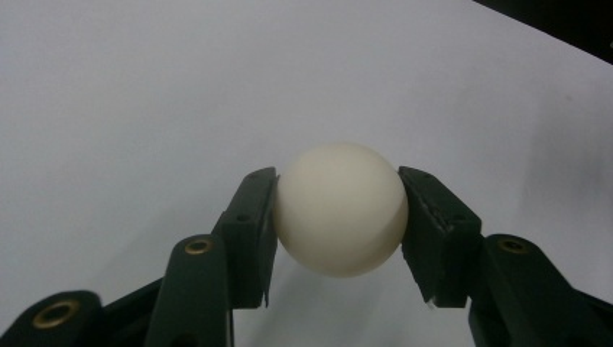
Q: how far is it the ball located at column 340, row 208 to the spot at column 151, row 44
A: approx. 201 mm
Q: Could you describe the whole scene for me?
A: A dark two-fingered gripper reaches in from the bottom of the view, with a smooth, pale round object between its fingertips. Behind it is a plain, whitish surface with soft shadows, and a dark area shows in the top right corner.
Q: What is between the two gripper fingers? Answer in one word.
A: Ball
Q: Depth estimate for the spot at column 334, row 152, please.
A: approx. 77 mm
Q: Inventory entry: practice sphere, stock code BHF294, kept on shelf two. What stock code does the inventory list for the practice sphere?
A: The stock code listed is BHF294.
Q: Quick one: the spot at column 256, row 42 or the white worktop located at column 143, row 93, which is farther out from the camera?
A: the spot at column 256, row 42
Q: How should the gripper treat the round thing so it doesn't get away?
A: Grip it gently and evenly from both sides.
